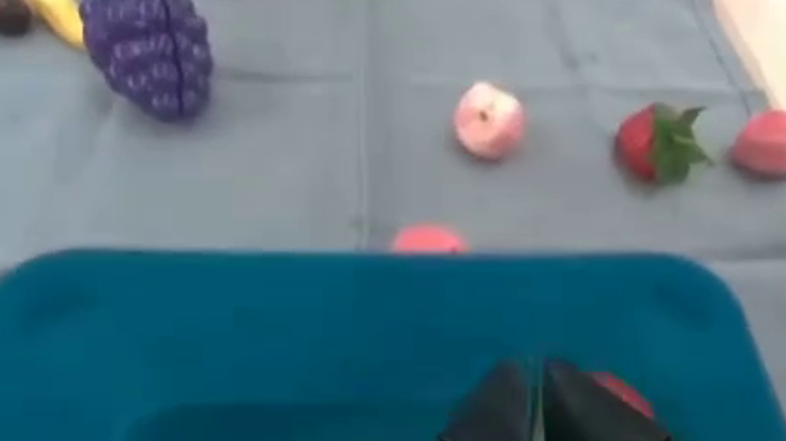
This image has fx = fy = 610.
- Do you need to move left to be aligned with the strawberry at (657,143)?
- No.
- In the approach direction, what's the distance between the fingertips and the strawberry at (657,143), in centimeters? A rough figure will do.
- The strawberry at (657,143): 18 centimetres.
- Am I supposed to move up or down in my camera frame to point at the strawberry at (657,143)?
- I'd say up.
